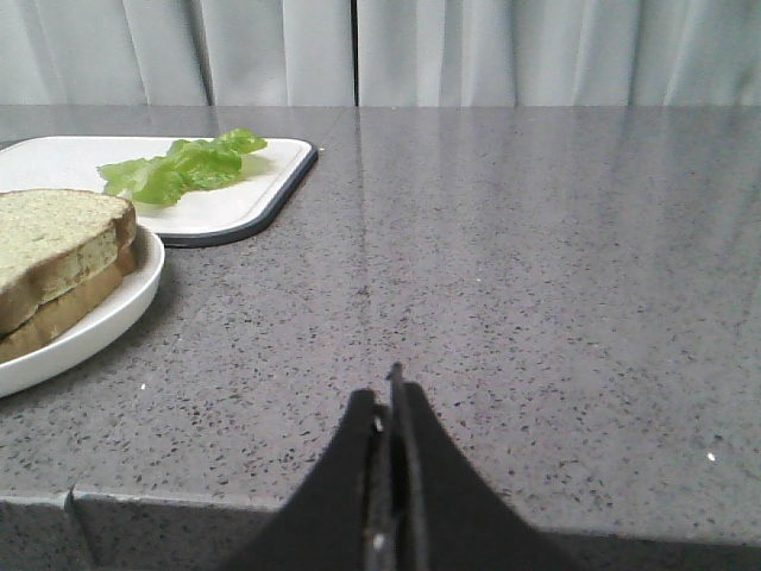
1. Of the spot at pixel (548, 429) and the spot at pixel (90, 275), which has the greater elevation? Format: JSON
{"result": "spot at pixel (90, 275)"}
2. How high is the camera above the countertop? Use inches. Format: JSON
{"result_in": 6.3}
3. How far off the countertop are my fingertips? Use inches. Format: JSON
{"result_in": 3.1}
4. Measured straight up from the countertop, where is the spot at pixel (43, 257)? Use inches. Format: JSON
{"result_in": 1.6}
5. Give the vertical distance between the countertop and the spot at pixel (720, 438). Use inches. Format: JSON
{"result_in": 0.0}
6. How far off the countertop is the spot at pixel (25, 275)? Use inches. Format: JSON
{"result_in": 1.5}
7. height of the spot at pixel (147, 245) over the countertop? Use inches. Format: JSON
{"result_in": 0.6}
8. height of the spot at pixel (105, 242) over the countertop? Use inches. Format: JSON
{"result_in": 1.4}
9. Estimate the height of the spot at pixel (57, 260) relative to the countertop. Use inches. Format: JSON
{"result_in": 1.5}
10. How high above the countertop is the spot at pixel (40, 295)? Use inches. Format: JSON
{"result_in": 1.1}
